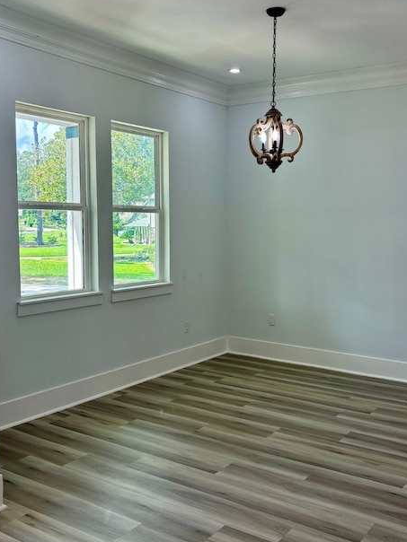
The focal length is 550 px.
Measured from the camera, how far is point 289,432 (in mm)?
3809

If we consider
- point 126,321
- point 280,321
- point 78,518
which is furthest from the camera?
point 280,321

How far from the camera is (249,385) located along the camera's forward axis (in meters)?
4.94

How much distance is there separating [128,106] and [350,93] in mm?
2117

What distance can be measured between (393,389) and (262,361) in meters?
1.43

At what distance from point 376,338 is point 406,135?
191cm

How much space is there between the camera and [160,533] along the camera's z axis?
8.44 feet

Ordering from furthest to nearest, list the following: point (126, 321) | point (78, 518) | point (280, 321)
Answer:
point (280, 321) > point (126, 321) > point (78, 518)

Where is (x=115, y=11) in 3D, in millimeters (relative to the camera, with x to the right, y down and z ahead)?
(-590, -1748, 3733)

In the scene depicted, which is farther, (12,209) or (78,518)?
(12,209)

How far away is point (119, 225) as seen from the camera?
4898mm

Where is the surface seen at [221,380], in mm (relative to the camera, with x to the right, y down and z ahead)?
(168, 1011, 5102)

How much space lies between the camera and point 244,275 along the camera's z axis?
6030 mm

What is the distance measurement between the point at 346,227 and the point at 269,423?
222 cm

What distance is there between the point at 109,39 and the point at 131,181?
1190 mm

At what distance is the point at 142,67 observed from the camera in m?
4.81

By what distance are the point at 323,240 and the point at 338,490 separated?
116 inches

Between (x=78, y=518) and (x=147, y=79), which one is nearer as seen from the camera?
(x=78, y=518)

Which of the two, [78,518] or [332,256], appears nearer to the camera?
[78,518]

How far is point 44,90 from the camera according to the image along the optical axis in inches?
160

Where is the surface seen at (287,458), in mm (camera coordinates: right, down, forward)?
(516, 1161, 3384)

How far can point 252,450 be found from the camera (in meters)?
3.51

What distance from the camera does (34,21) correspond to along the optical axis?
153 inches
